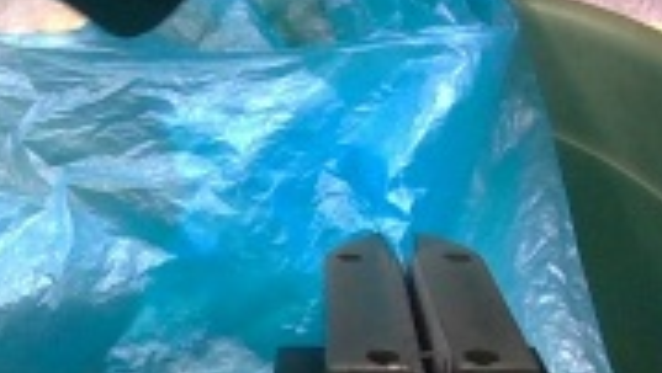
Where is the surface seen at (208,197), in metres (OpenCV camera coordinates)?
(-0.020, 0.002, 0.130)

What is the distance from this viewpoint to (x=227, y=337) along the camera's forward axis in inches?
4.94

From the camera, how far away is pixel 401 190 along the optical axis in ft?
0.43

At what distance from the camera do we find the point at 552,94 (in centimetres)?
19.1

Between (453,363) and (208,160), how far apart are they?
0.228ft

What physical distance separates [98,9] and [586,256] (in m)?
0.13

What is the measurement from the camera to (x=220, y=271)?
0.12 meters

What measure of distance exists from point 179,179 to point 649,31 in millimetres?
104

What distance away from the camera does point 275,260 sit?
12.7 cm

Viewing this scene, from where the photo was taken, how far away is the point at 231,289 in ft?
0.41

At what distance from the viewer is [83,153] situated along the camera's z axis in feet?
0.44

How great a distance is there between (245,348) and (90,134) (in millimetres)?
45

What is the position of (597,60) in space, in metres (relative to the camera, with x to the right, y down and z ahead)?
(0.058, -0.027, 0.179)

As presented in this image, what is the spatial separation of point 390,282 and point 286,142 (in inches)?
1.80

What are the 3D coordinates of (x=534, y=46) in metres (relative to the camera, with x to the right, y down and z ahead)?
(0.046, -0.032, 0.189)

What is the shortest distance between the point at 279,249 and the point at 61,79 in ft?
0.17

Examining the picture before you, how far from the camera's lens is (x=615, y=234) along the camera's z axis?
0.624 ft

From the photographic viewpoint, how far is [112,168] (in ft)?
0.43
